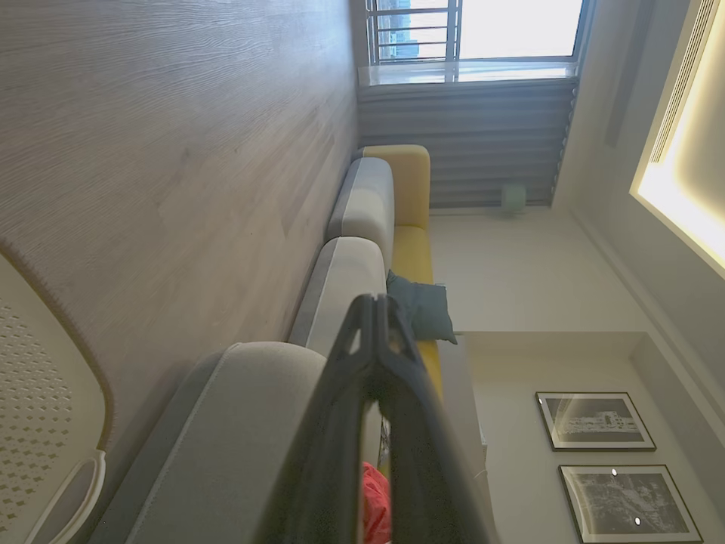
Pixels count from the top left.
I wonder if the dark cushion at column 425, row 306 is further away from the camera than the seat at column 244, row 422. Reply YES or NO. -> YES
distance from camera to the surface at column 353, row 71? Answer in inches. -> It's 124.0 inches away.
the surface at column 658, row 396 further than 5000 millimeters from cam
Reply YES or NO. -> NO
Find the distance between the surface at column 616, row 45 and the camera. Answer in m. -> Somewhere near 2.943 meters.
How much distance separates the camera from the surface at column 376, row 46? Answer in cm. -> The surface at column 376, row 46 sits about 338.1 centimeters away.
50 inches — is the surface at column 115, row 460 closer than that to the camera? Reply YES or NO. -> YES
